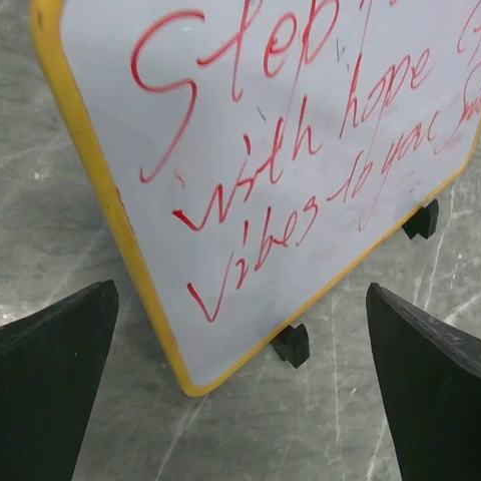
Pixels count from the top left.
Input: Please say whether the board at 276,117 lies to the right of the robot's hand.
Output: yes
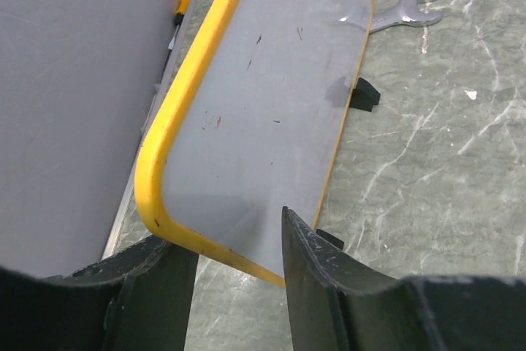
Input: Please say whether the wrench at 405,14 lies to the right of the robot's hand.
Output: yes
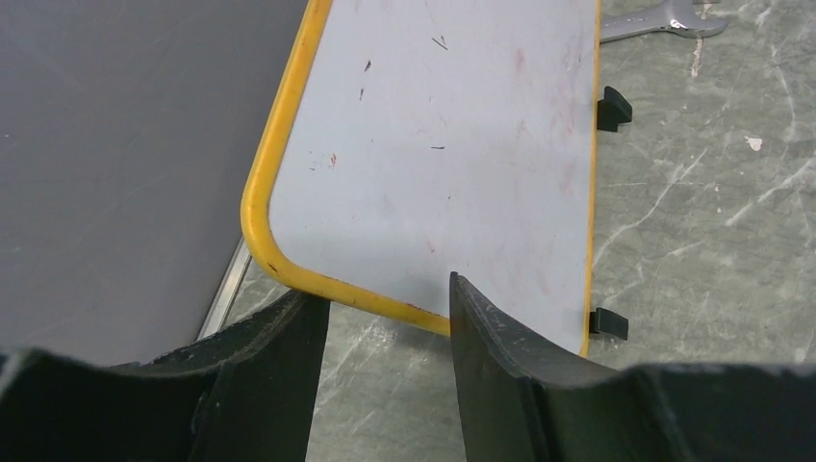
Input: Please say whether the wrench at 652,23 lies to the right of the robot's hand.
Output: yes
